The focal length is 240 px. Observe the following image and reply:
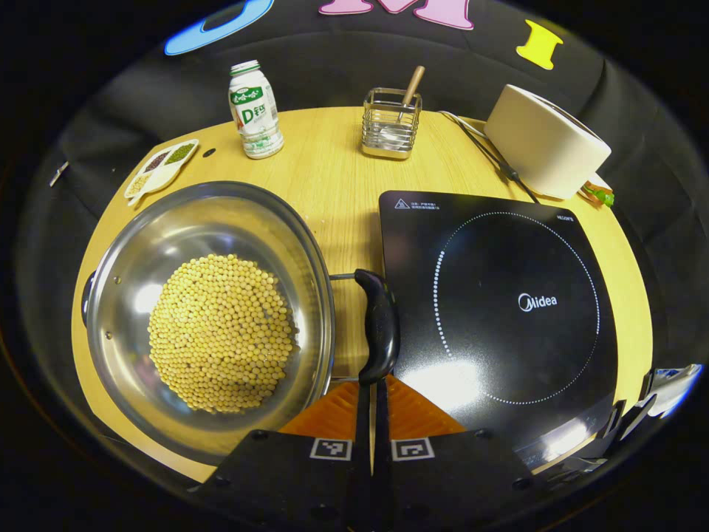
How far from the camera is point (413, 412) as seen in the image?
0.283 ft

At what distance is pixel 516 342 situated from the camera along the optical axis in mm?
137

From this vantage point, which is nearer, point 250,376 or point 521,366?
point 521,366

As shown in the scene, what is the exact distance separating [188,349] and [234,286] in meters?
0.092

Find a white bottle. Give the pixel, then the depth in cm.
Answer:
(254, 111), 24.1 cm

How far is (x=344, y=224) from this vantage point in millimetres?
257

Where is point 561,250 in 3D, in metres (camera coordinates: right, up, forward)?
(0.204, 0.018, 0.167)

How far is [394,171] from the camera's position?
0.300 metres

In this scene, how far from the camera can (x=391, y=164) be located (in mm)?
307

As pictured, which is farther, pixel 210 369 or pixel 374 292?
pixel 210 369

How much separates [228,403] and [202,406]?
3.4 centimetres

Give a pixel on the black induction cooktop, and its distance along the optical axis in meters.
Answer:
(510,303), 0.151 meters

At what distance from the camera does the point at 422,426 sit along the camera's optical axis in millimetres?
73

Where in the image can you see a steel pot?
[119,295]

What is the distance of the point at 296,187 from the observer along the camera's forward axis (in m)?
0.291

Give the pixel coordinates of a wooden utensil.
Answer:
[413, 85]

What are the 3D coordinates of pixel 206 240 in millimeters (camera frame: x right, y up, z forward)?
(-159, 31, 217)

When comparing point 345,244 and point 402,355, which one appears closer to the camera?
point 402,355

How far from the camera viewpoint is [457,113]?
449 mm

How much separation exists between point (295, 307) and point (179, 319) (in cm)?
13.6

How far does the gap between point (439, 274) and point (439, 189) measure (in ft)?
0.574

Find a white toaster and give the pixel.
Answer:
(547, 140)
